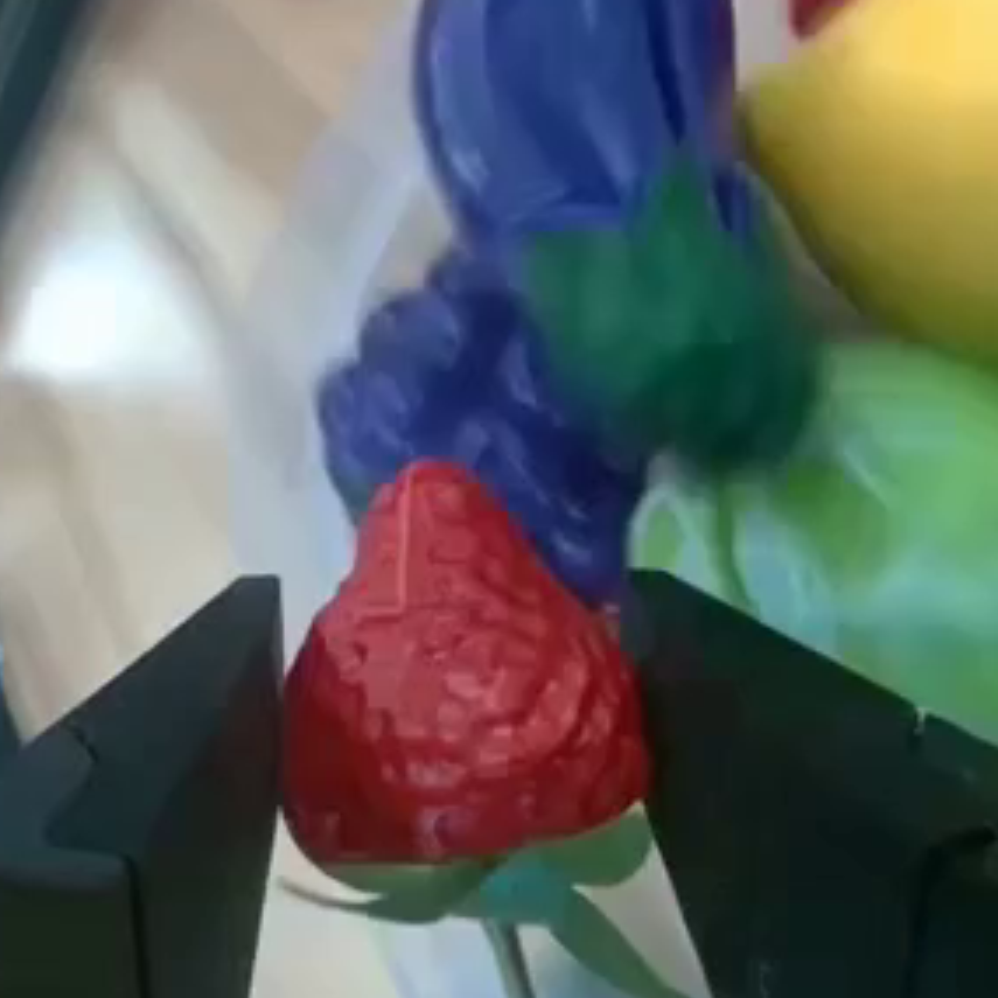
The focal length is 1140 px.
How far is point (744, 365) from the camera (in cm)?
10.1
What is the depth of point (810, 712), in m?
0.075
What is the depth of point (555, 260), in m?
0.107
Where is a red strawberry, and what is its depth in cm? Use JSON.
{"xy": [467, 751], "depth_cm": 9.1}
